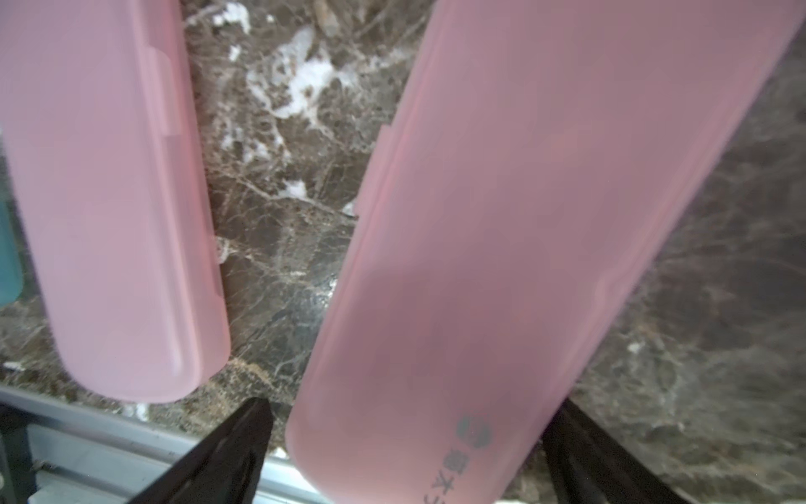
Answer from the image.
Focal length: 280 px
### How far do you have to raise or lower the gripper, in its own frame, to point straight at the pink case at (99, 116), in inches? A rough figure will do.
3 inches up

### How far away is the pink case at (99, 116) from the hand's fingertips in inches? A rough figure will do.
about 5 inches

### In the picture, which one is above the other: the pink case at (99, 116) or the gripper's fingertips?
the pink case at (99, 116)

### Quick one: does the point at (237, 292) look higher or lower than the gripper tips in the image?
higher

